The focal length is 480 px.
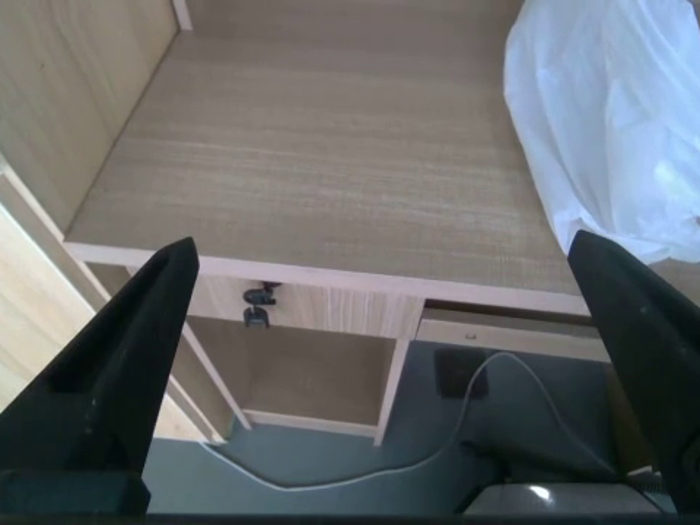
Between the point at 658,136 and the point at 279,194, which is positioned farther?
the point at 279,194

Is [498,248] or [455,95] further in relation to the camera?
[455,95]

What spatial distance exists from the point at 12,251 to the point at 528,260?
0.420m

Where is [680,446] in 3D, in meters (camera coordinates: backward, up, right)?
(-0.087, -0.033, 0.060)

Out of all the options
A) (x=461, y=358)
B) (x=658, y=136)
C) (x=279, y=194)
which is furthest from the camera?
(x=461, y=358)

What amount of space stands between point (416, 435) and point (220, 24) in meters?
0.804

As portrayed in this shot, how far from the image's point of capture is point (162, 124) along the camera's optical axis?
0.469 metres

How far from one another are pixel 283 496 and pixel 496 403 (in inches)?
18.60

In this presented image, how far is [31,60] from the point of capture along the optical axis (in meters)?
0.335

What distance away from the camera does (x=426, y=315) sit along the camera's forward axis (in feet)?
1.523

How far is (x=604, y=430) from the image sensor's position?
0.979 meters

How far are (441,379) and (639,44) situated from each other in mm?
809

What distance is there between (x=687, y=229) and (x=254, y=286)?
0.333 meters

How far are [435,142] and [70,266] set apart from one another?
352 mm

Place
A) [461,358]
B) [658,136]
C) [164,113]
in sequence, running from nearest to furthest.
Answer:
[658,136] < [164,113] < [461,358]

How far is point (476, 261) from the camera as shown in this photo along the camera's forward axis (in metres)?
0.389

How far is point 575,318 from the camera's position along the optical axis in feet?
1.540

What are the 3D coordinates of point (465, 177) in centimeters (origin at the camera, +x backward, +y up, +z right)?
(-44.2, 7.7, 10.6)

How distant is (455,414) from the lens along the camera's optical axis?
3.260 ft

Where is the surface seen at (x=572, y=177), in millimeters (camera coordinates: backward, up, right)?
(-381, 67, 175)

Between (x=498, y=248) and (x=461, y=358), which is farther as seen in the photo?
(x=461, y=358)

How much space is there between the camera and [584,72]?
383 millimetres

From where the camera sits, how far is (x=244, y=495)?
0.903 m
